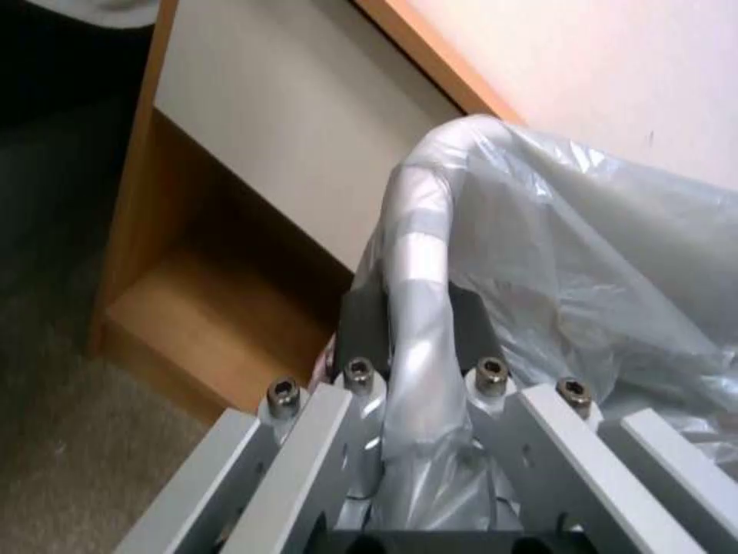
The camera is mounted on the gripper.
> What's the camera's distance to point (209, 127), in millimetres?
324 millimetres
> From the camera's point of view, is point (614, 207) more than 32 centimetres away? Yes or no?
no
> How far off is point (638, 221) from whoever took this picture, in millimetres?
137 millimetres
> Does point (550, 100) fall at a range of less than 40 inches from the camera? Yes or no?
yes
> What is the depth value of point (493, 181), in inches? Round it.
5 inches
